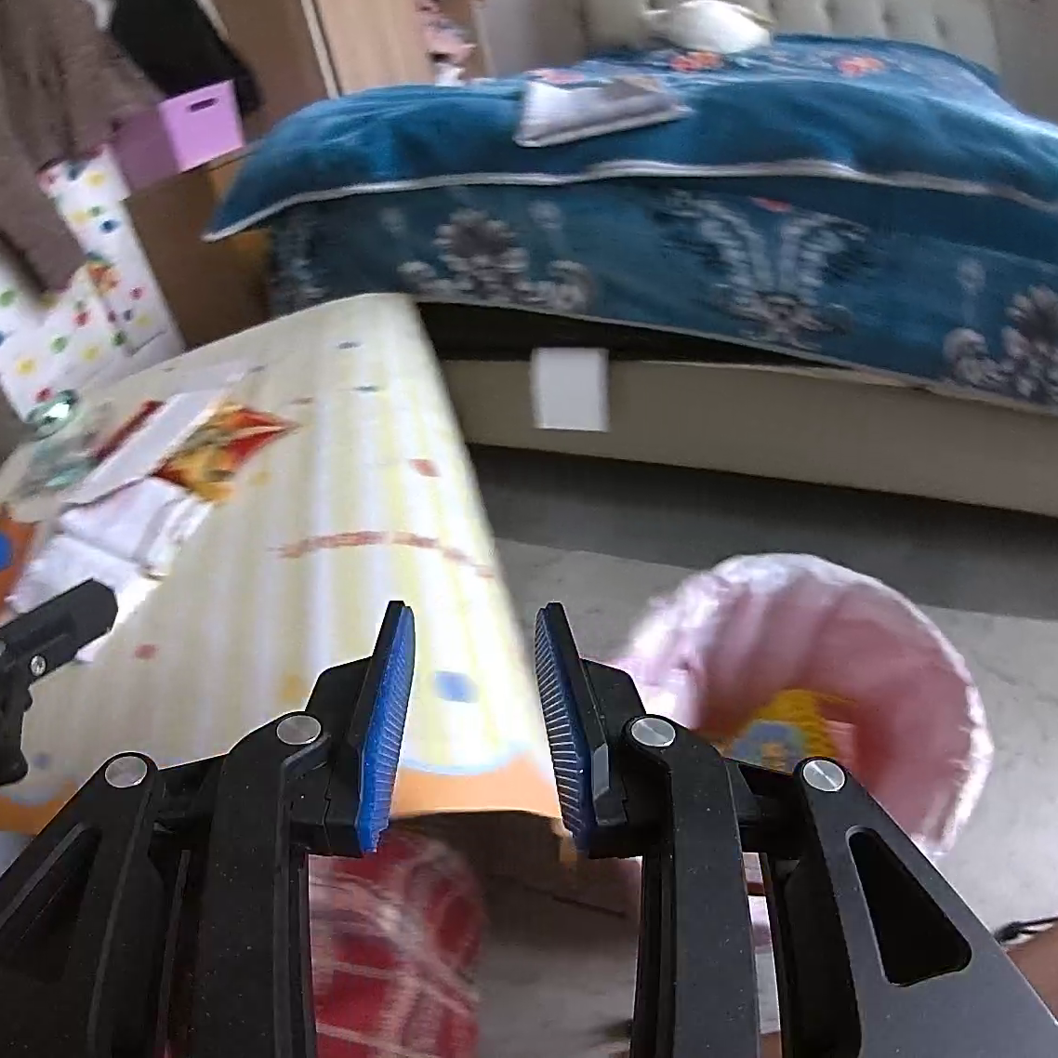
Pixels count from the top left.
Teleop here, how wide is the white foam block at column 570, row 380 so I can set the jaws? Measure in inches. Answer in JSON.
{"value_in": 3.5}
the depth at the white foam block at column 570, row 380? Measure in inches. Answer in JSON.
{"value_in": 25.1}
